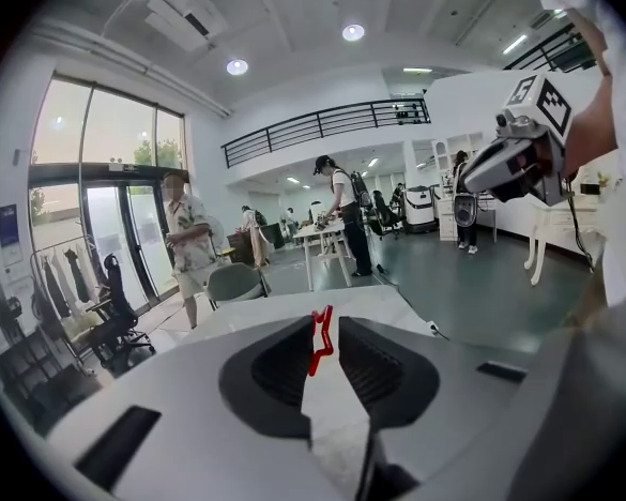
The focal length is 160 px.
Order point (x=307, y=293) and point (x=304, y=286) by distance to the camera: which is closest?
point (x=307, y=293)
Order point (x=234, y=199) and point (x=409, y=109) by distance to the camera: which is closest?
point (x=409, y=109)
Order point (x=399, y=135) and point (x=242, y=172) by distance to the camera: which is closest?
point (x=399, y=135)
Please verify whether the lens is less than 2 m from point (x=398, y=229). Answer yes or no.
No
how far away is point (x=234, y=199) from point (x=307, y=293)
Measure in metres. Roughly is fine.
5.4
